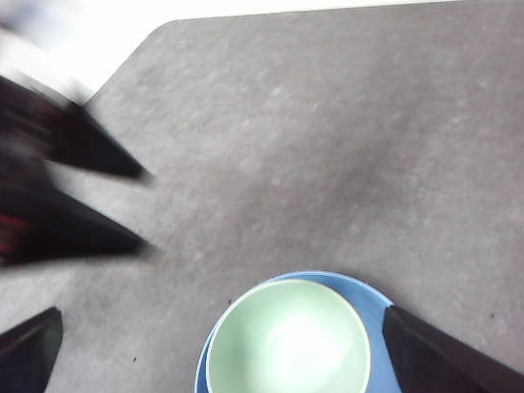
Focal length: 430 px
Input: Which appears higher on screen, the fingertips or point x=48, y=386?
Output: the fingertips
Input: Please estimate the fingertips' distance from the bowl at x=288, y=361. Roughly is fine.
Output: about 300 mm
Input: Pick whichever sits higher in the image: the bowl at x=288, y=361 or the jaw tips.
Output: the jaw tips
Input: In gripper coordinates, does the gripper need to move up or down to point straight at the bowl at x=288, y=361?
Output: down
